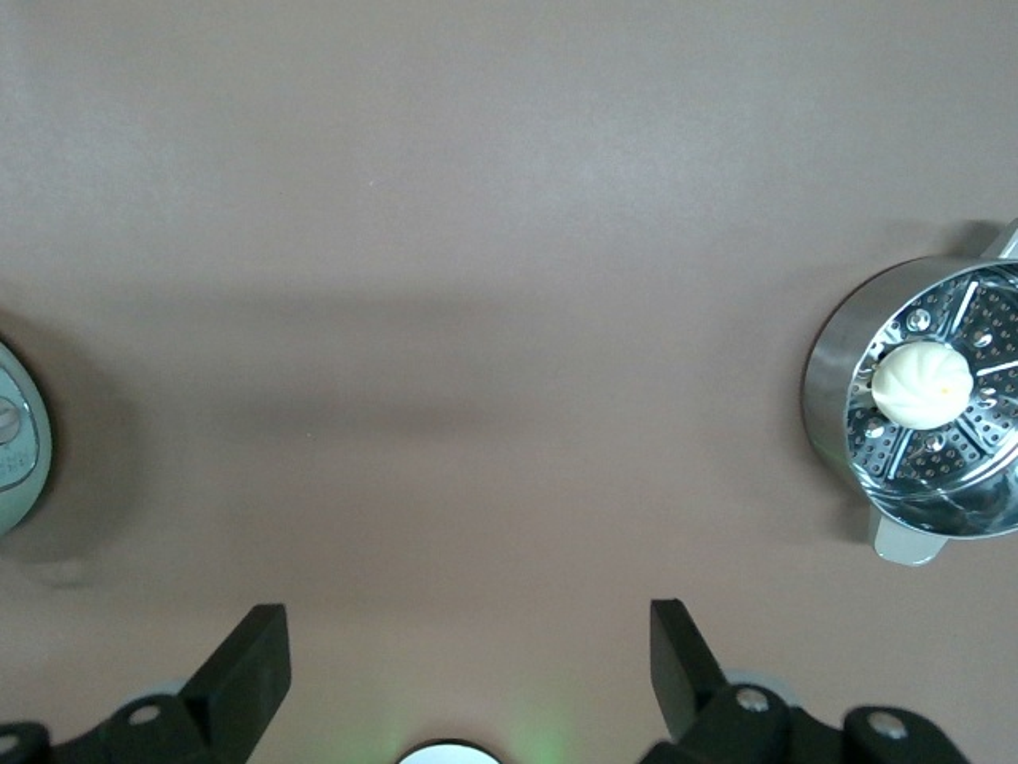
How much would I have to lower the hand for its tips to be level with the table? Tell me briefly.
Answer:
The drop is 411 mm.
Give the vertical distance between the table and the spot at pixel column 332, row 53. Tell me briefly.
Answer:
It's 0 mm up.
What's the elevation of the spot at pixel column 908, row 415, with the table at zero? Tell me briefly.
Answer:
Its height is 31 mm.
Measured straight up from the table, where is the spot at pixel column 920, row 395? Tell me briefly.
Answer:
It's 37 mm up.
